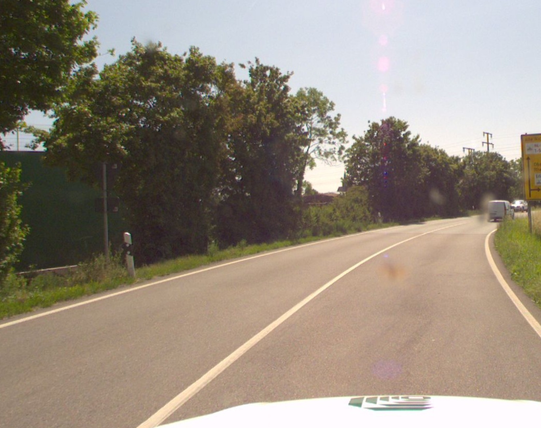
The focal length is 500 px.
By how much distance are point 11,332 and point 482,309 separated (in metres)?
6.16

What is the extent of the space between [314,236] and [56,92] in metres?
15.2

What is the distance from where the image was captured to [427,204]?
48.9m

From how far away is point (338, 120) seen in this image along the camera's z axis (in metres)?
29.1

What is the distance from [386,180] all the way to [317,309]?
34.5 m

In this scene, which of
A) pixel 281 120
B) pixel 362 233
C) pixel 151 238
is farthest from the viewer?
pixel 362 233

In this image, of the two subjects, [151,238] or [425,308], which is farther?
[151,238]

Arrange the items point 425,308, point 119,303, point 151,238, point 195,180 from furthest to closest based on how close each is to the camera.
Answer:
point 195,180, point 151,238, point 119,303, point 425,308

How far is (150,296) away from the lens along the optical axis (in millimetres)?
9338

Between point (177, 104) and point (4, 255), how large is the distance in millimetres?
7097

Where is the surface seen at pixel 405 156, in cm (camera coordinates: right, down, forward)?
(1136, -466, 4042)

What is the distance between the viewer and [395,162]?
3934 cm

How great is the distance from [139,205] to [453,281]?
10.5 metres

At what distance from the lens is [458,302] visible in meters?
7.60

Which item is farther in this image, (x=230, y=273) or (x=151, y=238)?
(x=151, y=238)

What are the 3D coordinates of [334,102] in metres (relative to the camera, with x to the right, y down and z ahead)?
(3.82, -6.27, 28.56)

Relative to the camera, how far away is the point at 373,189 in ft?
131

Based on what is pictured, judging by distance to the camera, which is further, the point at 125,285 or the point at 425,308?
the point at 125,285

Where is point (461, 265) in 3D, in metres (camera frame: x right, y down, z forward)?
(4.86, 1.31, 12.05)

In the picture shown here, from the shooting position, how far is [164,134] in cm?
1596

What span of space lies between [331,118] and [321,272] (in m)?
17.8

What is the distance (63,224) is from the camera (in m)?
30.7

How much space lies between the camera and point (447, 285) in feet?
30.0
